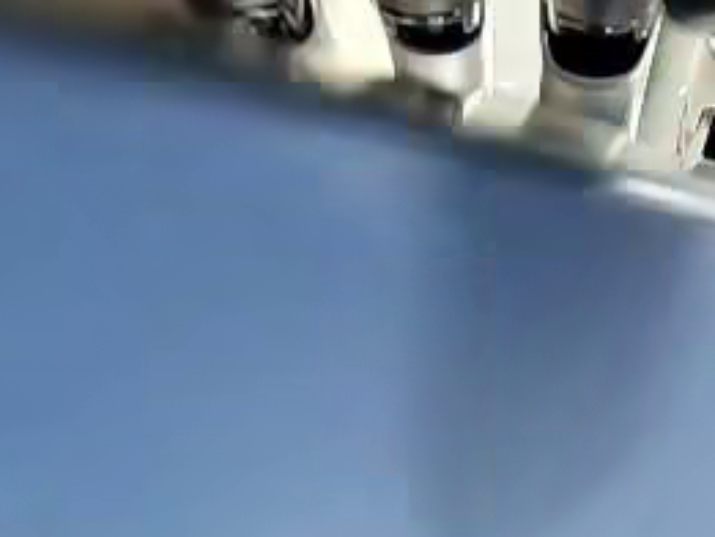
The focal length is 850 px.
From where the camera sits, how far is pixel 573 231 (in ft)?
0.314

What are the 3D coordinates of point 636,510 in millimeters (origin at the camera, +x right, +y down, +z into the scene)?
(40, 35, 118)

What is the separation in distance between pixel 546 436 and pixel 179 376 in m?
0.046

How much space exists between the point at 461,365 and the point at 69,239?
4.1 centimetres

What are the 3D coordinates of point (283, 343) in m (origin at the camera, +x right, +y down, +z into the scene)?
(-0.007, 0.008, 0.088)

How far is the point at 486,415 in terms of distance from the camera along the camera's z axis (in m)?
0.101

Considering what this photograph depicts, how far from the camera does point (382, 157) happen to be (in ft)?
0.279

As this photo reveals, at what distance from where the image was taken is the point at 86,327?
8.1cm

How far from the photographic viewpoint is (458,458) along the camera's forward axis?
4.03 inches

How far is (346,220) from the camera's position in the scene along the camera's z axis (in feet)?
0.281

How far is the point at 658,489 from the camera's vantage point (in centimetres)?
11.8

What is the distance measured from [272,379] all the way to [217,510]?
0.053 feet

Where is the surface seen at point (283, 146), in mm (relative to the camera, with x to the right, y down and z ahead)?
(-6, -10, 81)

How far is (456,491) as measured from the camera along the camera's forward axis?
0.104 m

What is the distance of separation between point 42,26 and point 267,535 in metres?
0.054

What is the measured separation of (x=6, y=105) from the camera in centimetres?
7.3

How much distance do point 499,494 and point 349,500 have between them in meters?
0.021
